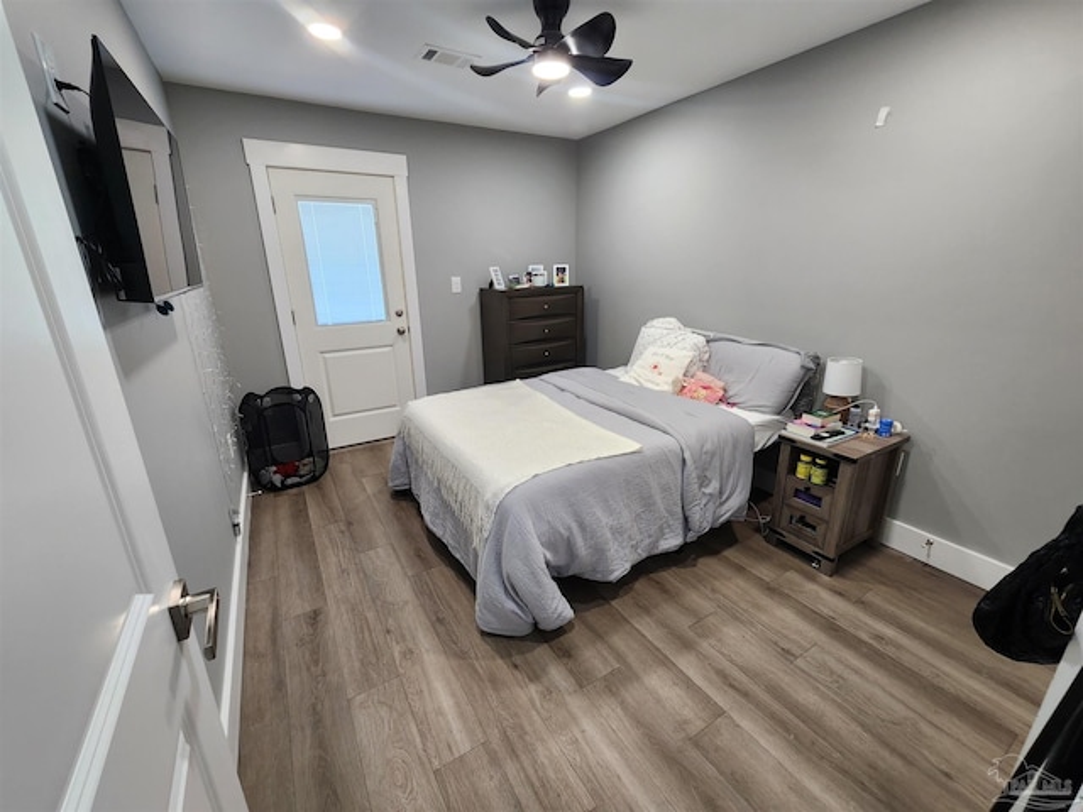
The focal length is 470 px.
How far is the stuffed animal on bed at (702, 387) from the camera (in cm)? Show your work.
Endpoints: (678, 390), (726, 402)
True size ≈ 30.1 cm
Apparent size = √((726 − 678)² + (402 − 390)²) = 49 px
Distance = focal length × true size / apparent size = 470 × 30.1 / 49 = 288.7 cm
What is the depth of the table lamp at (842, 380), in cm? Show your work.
Endpoints: (840, 357), (840, 410)
True size ≈ 26.7 cm
Apparent size = 410 − 357 = 53 px
Distance = focal length × true size / apparent size = 470 × 26.7 / 53 = 236.8 cm
